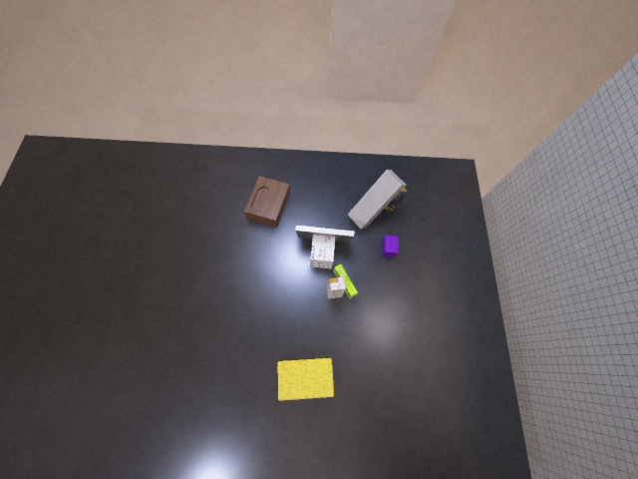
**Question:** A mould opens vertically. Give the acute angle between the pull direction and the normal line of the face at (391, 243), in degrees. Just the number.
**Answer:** 0

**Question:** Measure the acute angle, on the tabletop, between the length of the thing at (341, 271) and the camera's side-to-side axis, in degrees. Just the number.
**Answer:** 62

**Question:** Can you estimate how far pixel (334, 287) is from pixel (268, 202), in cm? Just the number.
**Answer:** 24

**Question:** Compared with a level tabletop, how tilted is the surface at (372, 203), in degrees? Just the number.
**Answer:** 47

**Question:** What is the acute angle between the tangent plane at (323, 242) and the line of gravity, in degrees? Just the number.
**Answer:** 90

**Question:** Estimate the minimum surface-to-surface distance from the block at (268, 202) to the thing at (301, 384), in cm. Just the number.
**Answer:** 28

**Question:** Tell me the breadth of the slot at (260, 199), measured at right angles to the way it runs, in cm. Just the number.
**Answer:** 3

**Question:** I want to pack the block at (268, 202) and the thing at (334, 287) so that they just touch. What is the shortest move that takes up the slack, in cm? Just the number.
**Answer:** 17

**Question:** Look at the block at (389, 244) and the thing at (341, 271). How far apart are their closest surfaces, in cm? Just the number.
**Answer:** 10

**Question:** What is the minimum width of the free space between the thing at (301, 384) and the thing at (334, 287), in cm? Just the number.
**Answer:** 11

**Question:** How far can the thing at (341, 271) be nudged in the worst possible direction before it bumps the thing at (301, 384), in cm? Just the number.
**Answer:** 12

